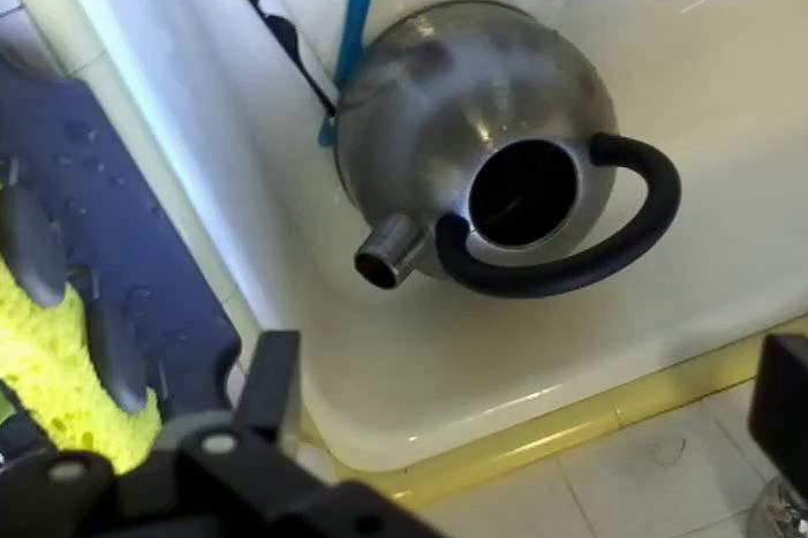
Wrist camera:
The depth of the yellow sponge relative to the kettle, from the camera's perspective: closer.
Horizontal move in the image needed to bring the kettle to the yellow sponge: left.
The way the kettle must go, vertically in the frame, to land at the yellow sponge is down.
